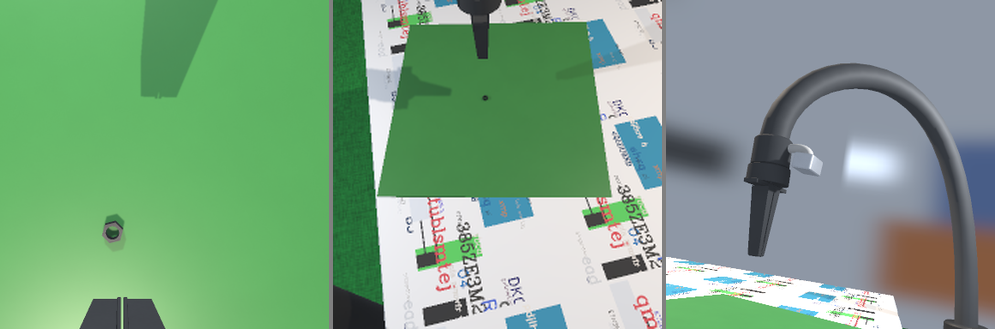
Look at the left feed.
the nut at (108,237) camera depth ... 23.3 centimetres
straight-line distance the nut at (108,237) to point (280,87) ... 11.6 centimetres
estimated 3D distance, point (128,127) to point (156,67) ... 3.3 centimetres
